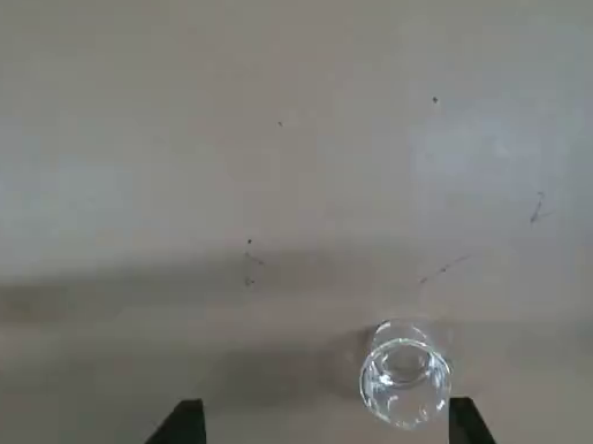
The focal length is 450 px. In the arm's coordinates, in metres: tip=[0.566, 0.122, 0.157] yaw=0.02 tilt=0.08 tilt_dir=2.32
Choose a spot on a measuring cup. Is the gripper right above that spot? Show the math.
Measuring cup: pixel (404, 372)
Where the gripper would land: (354, 315)
Error right in the picture: about 0.035 m
Error up in the picture: about -0.039 m
Picture right, in the arm's axes = (cos(yaw), sin(yaw)) = (cos(0.02), sin(0.02)) = (1.000, 0.020)
Picture up, in the arm's axes = (-sin(yaw), cos(yaw)) = (-0.020, 1.000)
Move = error right * picture right + error up * picture up = 0.035 * (1.000, 0.020) + (-0.039) * (-0.020, 1.000) = (0.036, -0.038) m
New position = tip + move = (0.566, 0.122) + (0.036, -0.038) = (0.602, 0.084) m
Distance to move = sqrt(0.036^2 + (-0.038)^2) = 0.052 m
Lined up (within 0.02 m)? 0.052 >= 0.02, so no
